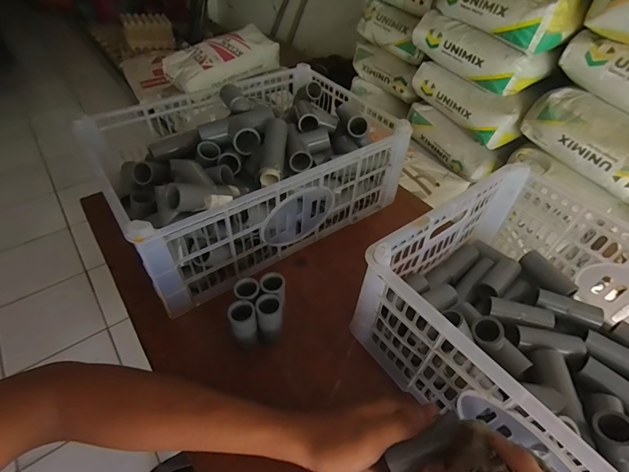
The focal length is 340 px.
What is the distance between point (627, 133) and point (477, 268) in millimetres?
646

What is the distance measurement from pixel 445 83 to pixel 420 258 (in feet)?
2.755

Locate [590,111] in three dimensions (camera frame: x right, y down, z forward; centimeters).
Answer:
(66.8, -30.1, 82.3)

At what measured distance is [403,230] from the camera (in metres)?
0.351

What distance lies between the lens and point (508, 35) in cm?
84.6

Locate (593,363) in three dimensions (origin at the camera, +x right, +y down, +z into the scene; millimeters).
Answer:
(285, 130, 347)

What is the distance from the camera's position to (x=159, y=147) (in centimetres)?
50.5

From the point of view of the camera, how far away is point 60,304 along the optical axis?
47.91 inches

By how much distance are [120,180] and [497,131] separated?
0.960 m

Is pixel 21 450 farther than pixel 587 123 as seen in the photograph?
No

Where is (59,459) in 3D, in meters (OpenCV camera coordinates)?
(-0.663, 0.580, 0.882)

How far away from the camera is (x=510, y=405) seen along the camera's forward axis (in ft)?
0.890

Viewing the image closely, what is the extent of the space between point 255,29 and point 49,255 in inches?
55.43

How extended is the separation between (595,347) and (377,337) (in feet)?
0.756

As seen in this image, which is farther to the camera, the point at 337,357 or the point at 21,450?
the point at 337,357

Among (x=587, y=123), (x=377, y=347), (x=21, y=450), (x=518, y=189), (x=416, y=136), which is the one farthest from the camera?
(x=416, y=136)

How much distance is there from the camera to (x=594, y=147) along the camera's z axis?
804 mm

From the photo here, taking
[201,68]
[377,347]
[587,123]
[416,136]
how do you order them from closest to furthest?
[377,347] → [587,123] → [416,136] → [201,68]

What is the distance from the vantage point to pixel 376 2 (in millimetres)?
1230

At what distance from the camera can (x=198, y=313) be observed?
0.432 metres

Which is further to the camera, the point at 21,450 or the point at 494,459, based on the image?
the point at 21,450

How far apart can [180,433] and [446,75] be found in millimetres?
1107

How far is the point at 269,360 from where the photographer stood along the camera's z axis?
1.288 ft
